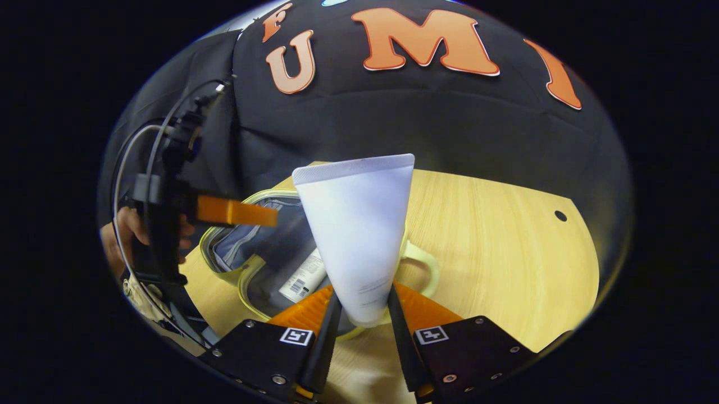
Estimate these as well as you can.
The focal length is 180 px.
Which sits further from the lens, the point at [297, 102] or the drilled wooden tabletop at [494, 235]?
The point at [297, 102].
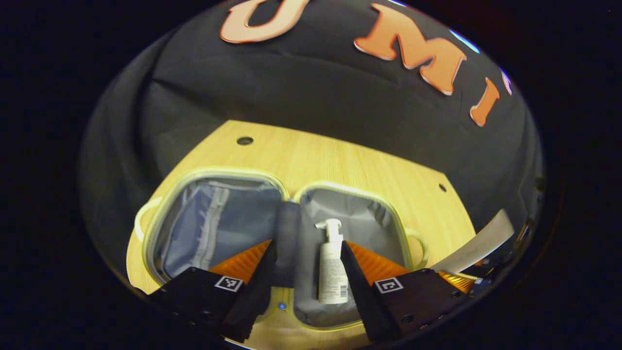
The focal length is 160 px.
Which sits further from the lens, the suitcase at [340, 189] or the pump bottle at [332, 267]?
The suitcase.
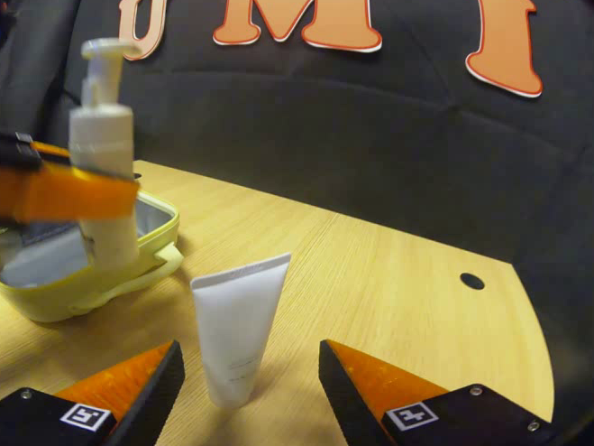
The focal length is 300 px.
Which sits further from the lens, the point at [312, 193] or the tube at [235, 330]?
The point at [312, 193].
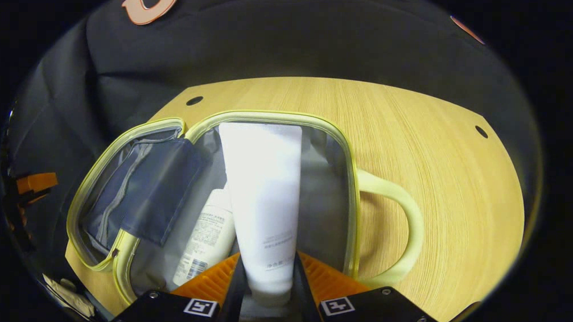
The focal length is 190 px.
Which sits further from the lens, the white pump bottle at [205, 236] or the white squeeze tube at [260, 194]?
The white pump bottle.
